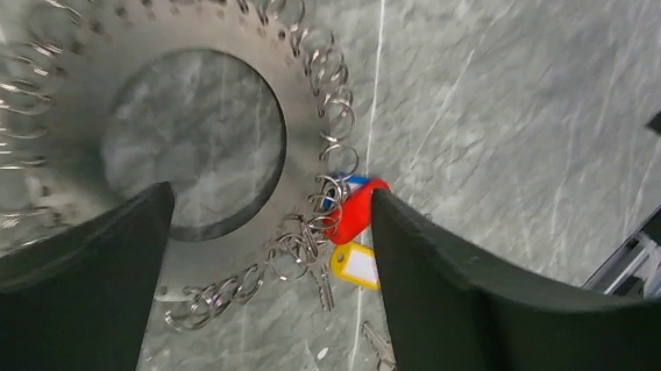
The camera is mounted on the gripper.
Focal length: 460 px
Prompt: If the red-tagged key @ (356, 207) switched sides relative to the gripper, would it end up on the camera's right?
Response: no

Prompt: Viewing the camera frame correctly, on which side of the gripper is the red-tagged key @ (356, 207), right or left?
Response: right

